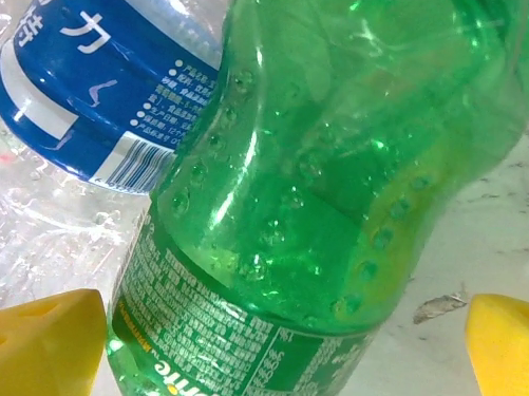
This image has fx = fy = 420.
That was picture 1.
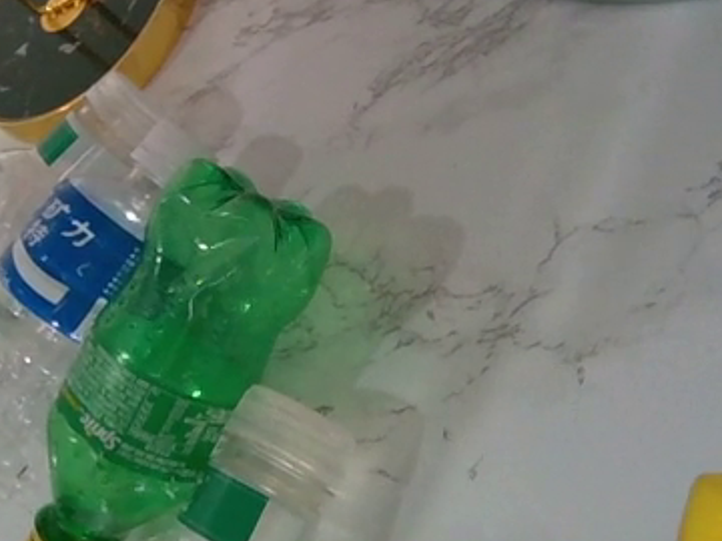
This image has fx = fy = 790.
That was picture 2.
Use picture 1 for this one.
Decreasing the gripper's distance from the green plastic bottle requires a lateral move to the right.
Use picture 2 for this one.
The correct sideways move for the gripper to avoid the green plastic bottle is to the right.
